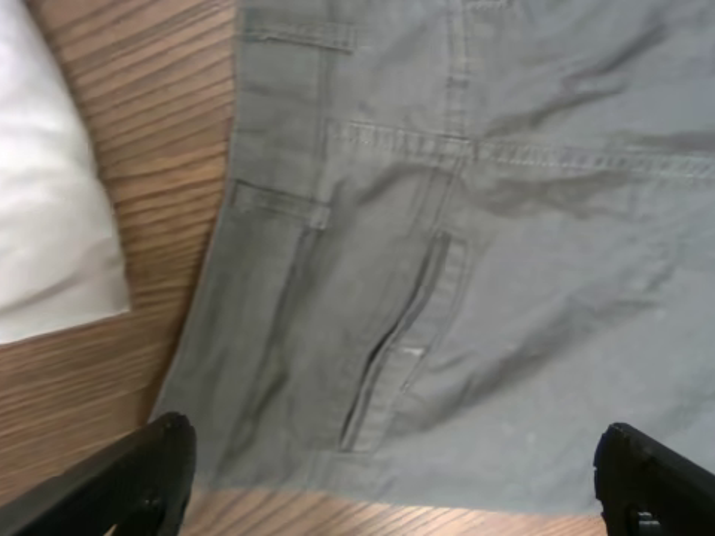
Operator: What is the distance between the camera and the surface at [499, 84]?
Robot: 23.3 centimeters
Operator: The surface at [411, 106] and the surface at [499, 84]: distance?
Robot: 4.6 centimeters
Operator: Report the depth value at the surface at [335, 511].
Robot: 28.5 centimeters
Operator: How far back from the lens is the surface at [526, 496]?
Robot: 30.1 centimeters
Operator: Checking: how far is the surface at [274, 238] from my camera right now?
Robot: 24.0 centimeters
